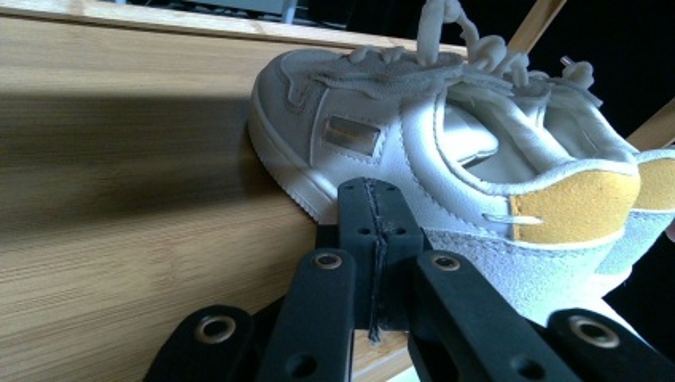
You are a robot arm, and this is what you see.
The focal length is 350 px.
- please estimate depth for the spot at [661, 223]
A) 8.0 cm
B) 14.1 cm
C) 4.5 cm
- B)
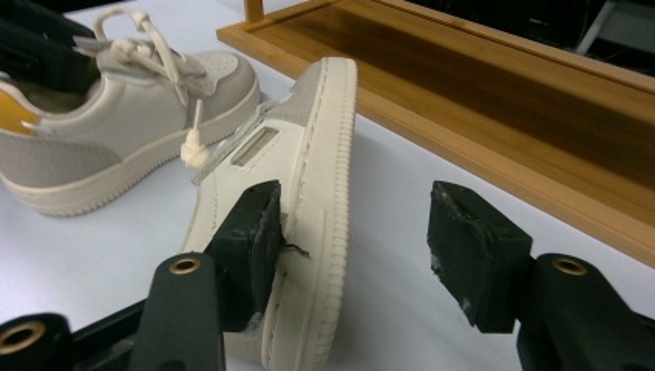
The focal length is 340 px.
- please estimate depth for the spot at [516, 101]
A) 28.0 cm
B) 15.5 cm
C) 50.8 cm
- A)
